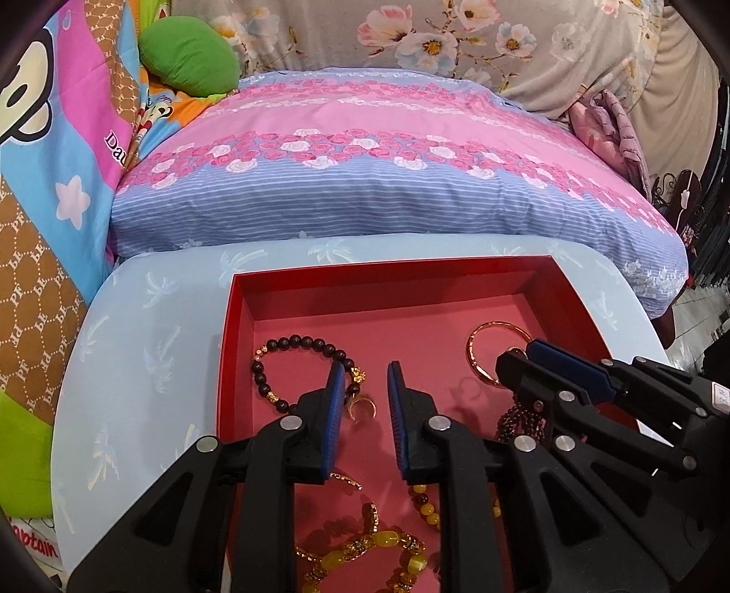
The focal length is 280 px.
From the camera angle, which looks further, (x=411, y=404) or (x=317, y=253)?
(x=317, y=253)

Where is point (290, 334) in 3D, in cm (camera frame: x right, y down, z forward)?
(-5.1, 2.6, 18.7)

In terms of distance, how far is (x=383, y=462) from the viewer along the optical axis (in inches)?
5.52

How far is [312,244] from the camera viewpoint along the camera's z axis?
9.87 inches

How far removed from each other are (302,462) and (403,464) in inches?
1.09

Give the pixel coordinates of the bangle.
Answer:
(493, 347)

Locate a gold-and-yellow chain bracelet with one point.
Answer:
[365, 548]

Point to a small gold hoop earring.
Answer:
[361, 409]

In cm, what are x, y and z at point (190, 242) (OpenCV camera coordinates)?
(-19.9, -6.1, 27.1)

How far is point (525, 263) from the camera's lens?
19.4cm

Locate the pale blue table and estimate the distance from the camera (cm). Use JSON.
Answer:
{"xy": [151, 347], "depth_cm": 17.2}

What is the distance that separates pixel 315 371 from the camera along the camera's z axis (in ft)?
0.568

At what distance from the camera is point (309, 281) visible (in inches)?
6.75

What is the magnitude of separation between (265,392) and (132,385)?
114mm

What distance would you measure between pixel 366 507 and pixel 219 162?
366 mm

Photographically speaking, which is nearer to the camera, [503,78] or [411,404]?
[411,404]

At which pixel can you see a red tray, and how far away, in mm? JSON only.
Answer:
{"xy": [379, 267], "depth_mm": 174}

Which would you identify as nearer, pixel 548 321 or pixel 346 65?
pixel 548 321

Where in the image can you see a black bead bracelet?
(297, 361)

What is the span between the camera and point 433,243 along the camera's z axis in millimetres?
262

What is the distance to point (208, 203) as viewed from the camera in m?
0.254

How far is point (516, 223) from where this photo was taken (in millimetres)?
303

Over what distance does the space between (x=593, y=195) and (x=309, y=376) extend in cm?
53.5
